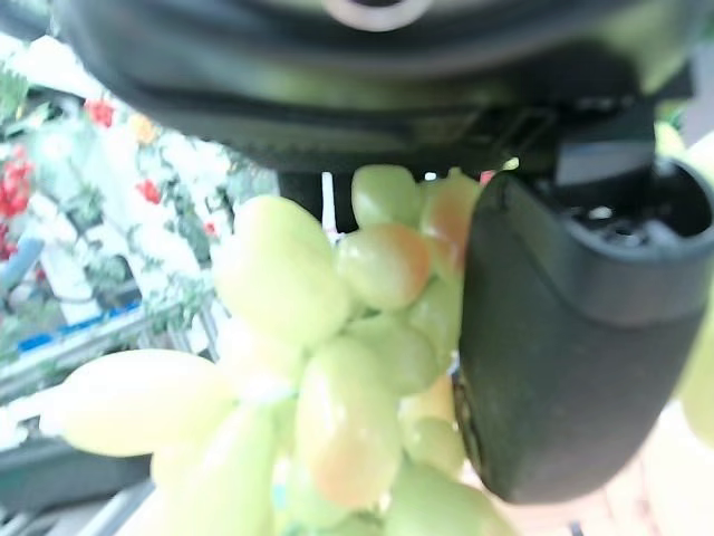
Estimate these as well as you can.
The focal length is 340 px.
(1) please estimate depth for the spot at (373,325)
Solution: ~76 millimetres
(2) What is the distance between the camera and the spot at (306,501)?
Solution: ~68 millimetres
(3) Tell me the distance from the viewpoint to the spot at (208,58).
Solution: ~47 millimetres
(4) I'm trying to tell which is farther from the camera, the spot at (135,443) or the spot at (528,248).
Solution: the spot at (135,443)
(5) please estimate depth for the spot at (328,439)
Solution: ~62 millimetres
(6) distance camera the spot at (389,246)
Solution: ~68 millimetres
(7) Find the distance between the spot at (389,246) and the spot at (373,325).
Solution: ~19 millimetres
